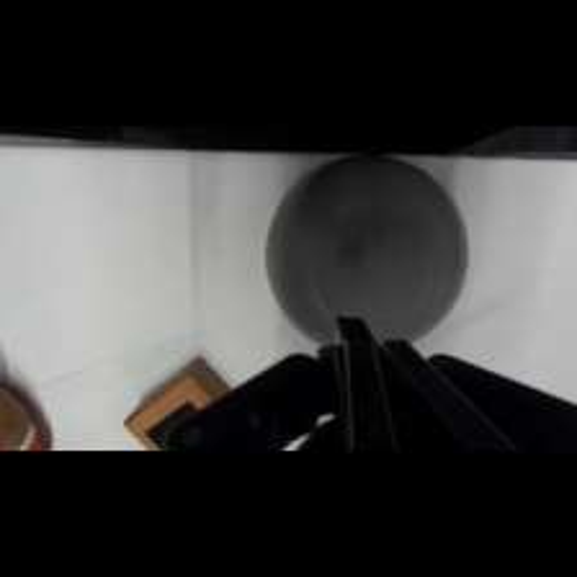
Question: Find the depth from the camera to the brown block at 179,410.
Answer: 288 millimeters

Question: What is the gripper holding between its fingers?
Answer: Nothing that can be seen

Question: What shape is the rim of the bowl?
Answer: The rim of the bowl is round.

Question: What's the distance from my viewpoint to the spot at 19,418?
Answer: 313 millimeters

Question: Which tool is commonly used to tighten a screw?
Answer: A screwdriver

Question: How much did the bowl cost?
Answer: I can't tell the bowl's price from a photo.

